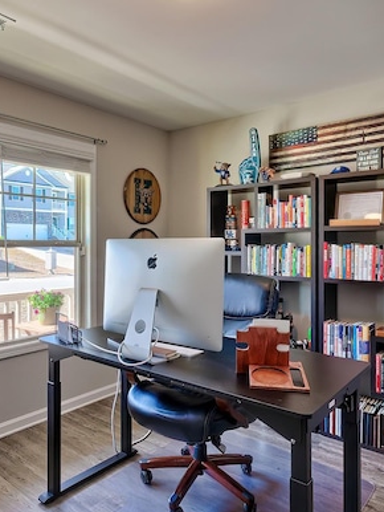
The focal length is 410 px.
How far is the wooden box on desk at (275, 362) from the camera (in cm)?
153.9
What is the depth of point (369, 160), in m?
2.64
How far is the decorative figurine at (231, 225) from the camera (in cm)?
337.8
